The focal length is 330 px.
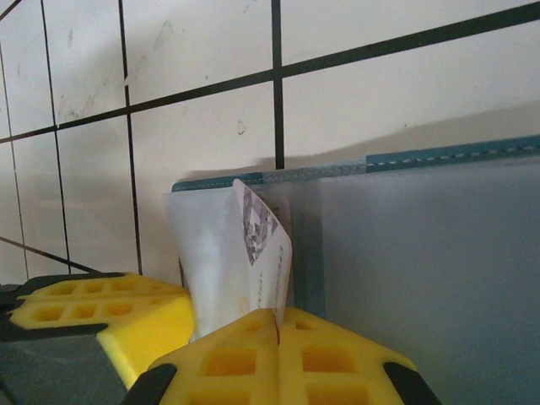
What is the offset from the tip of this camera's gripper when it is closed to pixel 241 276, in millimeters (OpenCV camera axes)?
(-12, -8, 30)

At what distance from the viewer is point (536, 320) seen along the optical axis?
3.02 inches

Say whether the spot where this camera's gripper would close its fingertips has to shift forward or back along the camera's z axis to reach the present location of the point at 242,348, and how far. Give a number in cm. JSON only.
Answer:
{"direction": "back", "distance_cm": 2.3}

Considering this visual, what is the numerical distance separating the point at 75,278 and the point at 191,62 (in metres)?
0.109

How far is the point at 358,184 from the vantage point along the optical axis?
103mm

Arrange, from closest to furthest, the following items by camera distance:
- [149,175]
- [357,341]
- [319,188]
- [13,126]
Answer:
1. [357,341]
2. [319,188]
3. [149,175]
4. [13,126]

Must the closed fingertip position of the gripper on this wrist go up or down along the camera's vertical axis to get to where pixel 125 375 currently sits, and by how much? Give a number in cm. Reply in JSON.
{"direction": "down", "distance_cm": 2.5}

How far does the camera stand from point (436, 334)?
0.092 metres

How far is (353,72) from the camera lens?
10.1 centimetres

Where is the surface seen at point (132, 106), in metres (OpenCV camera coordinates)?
(-0.072, -0.053, 0.175)

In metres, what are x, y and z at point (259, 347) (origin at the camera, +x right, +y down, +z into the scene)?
(-0.002, 0.030, 0.070)

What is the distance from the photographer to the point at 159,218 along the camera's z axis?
17.1 cm

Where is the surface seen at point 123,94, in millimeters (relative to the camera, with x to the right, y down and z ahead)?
(-79, -61, 180)

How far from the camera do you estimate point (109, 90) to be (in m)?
0.188

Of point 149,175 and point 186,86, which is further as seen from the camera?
point 149,175

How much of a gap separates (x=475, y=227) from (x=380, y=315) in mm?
38

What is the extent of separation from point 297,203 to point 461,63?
0.062 metres

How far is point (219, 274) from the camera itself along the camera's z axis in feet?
0.437

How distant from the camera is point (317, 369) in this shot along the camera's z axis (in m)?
0.072

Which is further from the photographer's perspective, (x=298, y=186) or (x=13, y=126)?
(x=13, y=126)

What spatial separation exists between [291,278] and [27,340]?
3.42 inches

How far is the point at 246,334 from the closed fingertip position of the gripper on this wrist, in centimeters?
2.0

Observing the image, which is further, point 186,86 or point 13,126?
point 13,126

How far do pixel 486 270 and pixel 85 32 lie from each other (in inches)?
9.17

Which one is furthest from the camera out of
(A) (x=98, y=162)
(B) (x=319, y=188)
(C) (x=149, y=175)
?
(A) (x=98, y=162)

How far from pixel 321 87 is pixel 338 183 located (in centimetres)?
3.2

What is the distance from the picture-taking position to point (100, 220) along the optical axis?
0.695ft
